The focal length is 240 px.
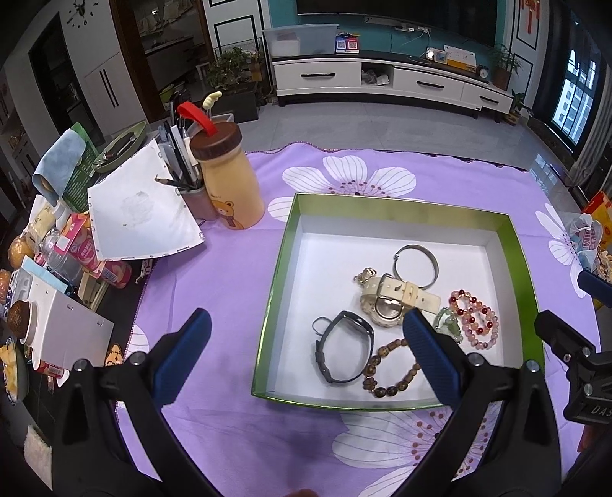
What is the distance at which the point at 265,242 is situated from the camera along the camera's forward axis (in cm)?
31.1

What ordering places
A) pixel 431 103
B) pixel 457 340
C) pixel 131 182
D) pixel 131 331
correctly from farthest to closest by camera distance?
pixel 431 103 → pixel 131 182 → pixel 131 331 → pixel 457 340

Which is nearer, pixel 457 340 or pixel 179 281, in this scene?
pixel 457 340

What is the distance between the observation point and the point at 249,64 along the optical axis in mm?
1331

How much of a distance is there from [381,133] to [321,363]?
4.535ft

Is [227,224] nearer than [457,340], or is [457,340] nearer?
[457,340]

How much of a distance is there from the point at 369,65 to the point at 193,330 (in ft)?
6.078

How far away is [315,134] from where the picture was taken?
50.54 inches

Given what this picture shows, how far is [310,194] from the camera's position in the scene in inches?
9.88

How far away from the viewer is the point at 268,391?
0.599 feet

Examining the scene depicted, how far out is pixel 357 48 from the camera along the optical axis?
3.930ft

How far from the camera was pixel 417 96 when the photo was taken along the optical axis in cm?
136.5

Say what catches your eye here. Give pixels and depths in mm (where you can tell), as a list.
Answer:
- brown bead bracelet [390, 369]
- black watch [342, 352]: 221 mm
- white floor [312, 274]: 277 mm
- cream watch [394, 298]: 192 mm
- yellow bear bottle [230, 184]: 266 mm
- pen cup [191, 195]: 293 mm

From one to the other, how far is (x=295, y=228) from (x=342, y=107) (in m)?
1.568

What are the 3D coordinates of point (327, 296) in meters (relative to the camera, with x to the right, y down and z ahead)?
(0.024, 0.061, 0.259)

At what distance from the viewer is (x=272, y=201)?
35.3 centimetres

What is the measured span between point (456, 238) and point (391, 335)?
6.25 inches

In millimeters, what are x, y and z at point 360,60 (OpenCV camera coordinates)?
(369, -1220, 1200)
